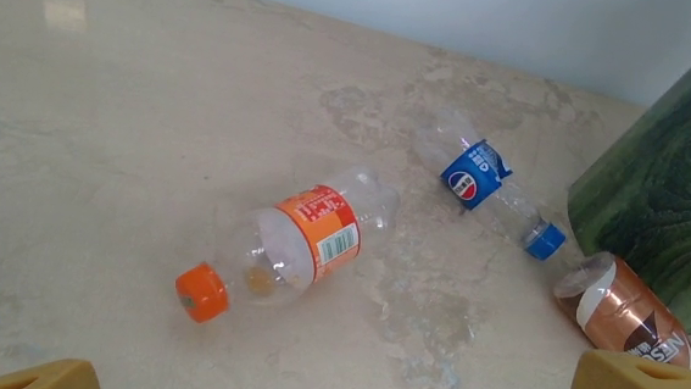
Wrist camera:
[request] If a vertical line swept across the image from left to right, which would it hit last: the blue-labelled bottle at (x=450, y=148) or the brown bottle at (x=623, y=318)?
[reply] the brown bottle
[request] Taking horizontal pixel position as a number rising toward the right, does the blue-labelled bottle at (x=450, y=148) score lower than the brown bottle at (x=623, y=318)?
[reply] yes
